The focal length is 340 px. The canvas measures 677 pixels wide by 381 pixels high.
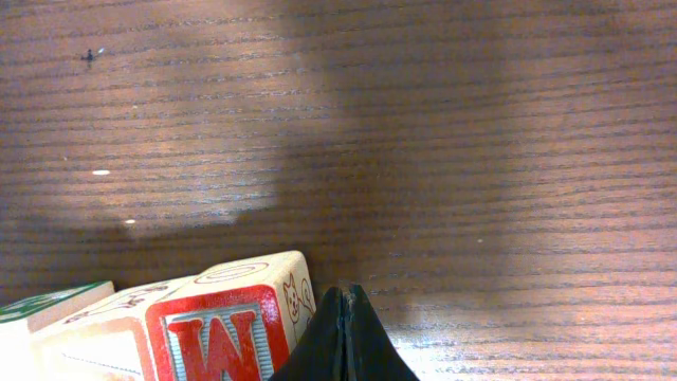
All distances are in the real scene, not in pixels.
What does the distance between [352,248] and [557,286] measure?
0.061 meters

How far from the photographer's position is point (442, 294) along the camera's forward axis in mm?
101

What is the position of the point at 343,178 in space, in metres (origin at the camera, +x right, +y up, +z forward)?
(0.002, 0.003, 0.102)

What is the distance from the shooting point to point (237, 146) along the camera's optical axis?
0.338 feet

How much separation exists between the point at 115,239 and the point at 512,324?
0.405 feet

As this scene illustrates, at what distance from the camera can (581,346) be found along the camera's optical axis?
9.9 centimetres

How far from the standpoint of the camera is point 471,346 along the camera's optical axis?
0.101 m

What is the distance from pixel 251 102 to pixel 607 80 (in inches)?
4.02

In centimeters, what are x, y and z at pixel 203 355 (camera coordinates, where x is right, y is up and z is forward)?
(-2.8, -3.6, 7.3)

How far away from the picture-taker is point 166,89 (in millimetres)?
104

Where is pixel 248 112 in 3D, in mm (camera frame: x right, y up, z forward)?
(-26, 23, 103)

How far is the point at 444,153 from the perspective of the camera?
99mm

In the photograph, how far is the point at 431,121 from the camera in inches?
3.91

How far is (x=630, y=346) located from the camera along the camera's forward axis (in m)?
0.098

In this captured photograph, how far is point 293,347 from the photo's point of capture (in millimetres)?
76

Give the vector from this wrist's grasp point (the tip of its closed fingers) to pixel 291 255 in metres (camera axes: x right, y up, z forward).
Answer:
(-0.012, 0.016, 0.003)

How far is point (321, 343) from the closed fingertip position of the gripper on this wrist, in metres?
0.032

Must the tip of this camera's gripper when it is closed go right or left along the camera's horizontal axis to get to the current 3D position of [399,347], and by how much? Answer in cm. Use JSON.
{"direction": "right", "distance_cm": 1.9}

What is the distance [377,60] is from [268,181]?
0.048 metres

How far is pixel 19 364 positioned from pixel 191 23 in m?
0.098
